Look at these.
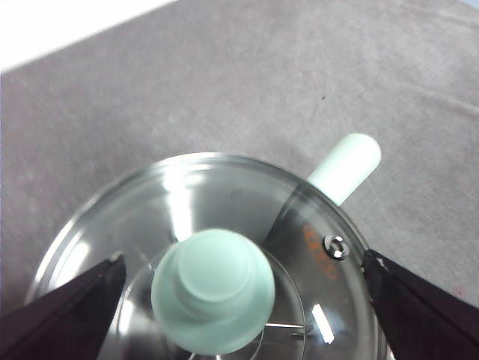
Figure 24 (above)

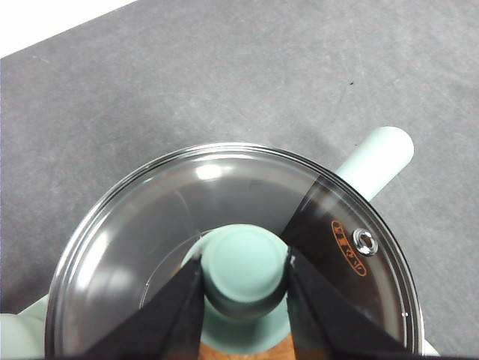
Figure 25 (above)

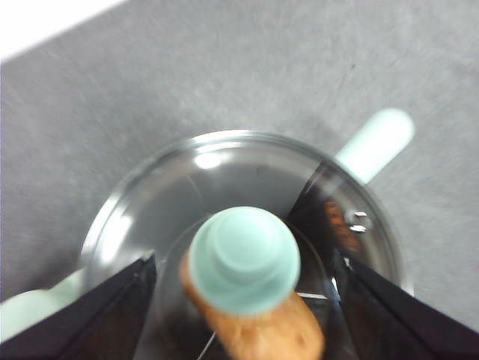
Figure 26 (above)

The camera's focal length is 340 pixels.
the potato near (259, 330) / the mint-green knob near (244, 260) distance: 55 mm.
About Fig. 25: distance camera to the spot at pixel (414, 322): 147 mm.
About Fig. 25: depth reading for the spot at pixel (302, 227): 182 mm.
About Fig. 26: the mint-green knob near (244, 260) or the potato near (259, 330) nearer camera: The mint-green knob.
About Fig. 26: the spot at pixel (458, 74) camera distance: 418 mm.
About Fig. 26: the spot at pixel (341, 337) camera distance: 174 mm.
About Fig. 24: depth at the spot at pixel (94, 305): 101 mm.
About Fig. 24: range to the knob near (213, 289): 115 mm.
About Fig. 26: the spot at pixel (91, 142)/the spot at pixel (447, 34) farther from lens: The spot at pixel (447, 34).
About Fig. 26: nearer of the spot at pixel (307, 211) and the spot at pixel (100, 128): The spot at pixel (307, 211).
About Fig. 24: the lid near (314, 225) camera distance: 180 mm.
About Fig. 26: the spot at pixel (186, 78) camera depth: 410 mm.
